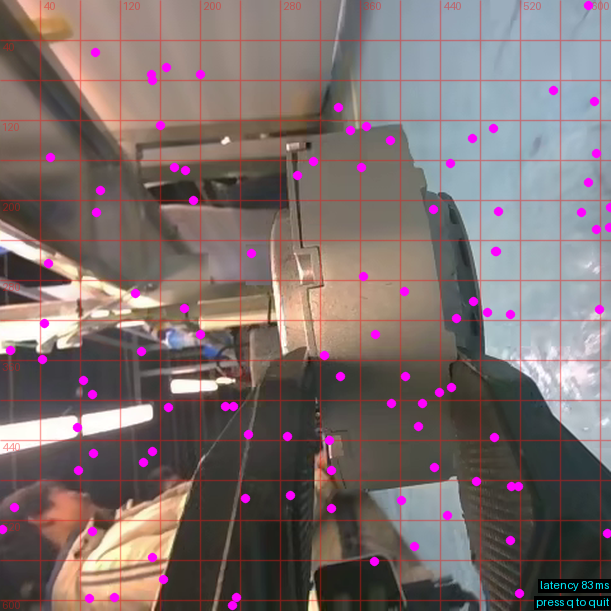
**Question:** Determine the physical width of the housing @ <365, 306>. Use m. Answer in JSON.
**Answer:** {"estimate_m": 0.042}

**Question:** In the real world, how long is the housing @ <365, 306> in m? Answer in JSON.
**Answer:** {"estimate_m": 0.075}

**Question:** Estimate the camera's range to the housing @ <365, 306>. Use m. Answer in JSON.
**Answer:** {"estimate_m": 0.092}

